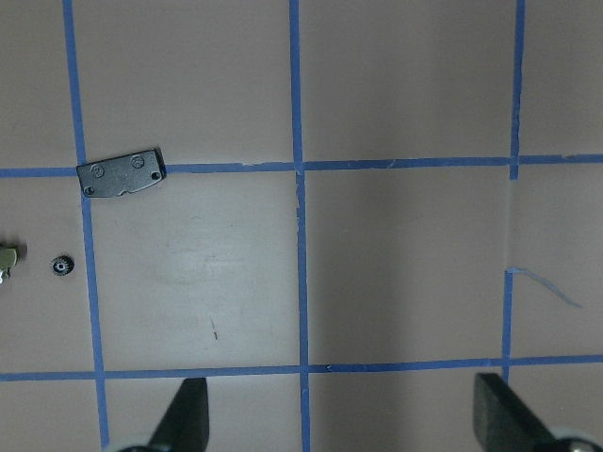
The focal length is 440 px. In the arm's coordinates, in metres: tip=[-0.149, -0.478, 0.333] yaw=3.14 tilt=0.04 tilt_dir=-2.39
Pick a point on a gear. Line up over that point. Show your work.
Gear: at (63, 264)
Going straight down, the gripper lands at: (309, 251)
Error right in the image ≈ -0.277 m
Error up in the image ≈ -0.006 m
Image right, in the arm's axes = (cos(yaw), sin(yaw)) = (cos(3.14), sin(3.14)) = (-1.000, 0.002)
Image up, in the arm's axes = (-sin(yaw), cos(yaw)) = (-0.002, -1.000)
Move = error right × image right + error up × image up = -0.277 × (-1.000, 0.002) + (-0.006) × (-0.002, -1.000) = (0.277, 0.005) m
Goal = tip + move = (-0.149, -0.478) + (0.277, 0.005) = (0.128, -0.473) m
Length of the move = √(0.277² + 0.005²) = 0.277 m
Lined up to begin with (within 0.02 m)? 0.277 ≥ 0.02, so no
